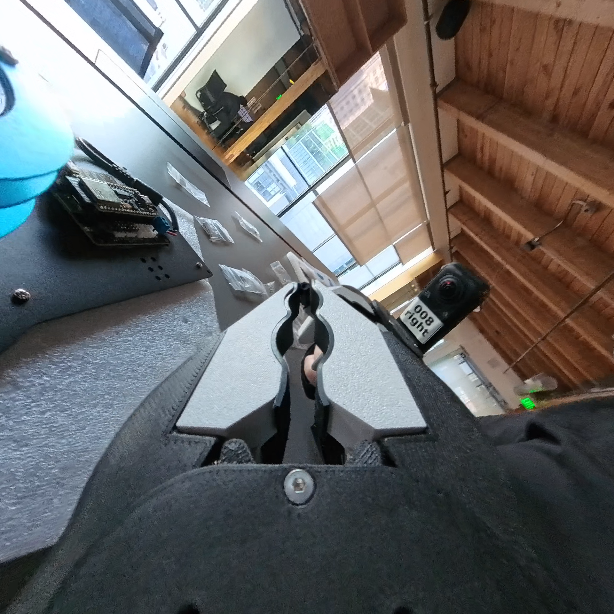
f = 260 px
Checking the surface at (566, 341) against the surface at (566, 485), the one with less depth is the surface at (566, 485).
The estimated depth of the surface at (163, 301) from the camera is 7 inches.
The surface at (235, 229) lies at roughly 17 inches from the camera.
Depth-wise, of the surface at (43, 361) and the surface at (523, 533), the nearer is the surface at (523, 533).
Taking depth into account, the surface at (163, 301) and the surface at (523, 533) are 8 inches apart.
